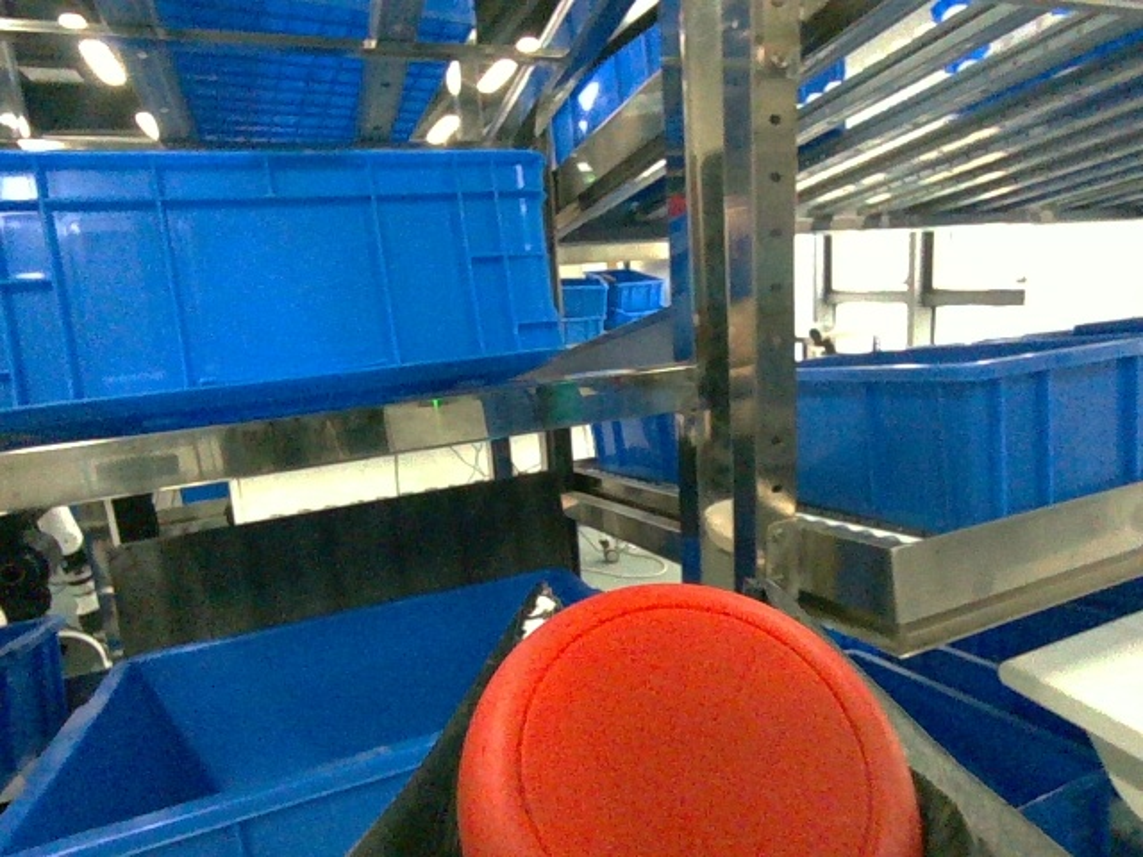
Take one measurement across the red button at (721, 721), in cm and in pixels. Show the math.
True size ~ 3.7 cm
Opposite edges: (472, 721), (886, 721)
Apparent size = 886 - 472 = 414 px
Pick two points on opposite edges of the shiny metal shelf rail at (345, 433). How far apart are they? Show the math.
True size ~ 3.3 cm
Opposite edges: (342, 412), (349, 460)
Apparent size = sqrt((349 - 342)**2 + (460 - 412)**2) = 49 px
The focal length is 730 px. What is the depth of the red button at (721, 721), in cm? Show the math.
Distance = focal length * true size / apparent size = 730 * 3.7 / 414 = 6.5 cm
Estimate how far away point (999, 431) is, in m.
0.65
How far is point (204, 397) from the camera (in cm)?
45.7
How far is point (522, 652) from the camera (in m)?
0.07
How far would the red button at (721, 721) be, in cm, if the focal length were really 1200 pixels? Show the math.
Distance = focal length * true size / apparent size = 1200 * 3.7 / 414 = 10.7 cm
